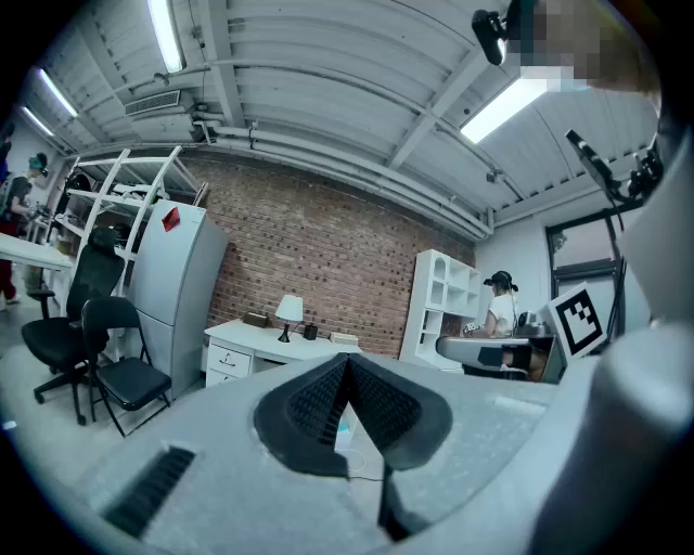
Query: pixel (441, 330) further than 500 centimeters from cam
Answer yes or no.
Result: No.
Query: How far away does pixel (356, 247) sit from the point where this was shot?
Result: Pixel (356, 247) has a depth from the camera of 184 centimeters.
Query: Depth reading at pixel (459, 320)?
Result: Measured from the camera, pixel (459, 320) is 214 centimeters away.
Query: What distance separates pixel (261, 204) from the camera?
Result: The camera is separated from pixel (261, 204) by 160 centimeters.
Query: At what distance from the camera does pixel (388, 320) appear?
Result: From the viewpoint of this photo, pixel (388, 320) is 184 centimeters away.
Query: distance from camera to pixel (406, 283)?
Result: In this image, the depth of pixel (406, 283) is roughly 197 centimeters.
Query: Say the depth of pixel (387, 193).
Result: The distance from the camera to pixel (387, 193) is 189 centimeters.
Query: How far is pixel (441, 330) to pixel (261, 204)?
Result: In the real scene, pixel (441, 330) and pixel (261, 204) are separated by 277 centimeters, point to point.
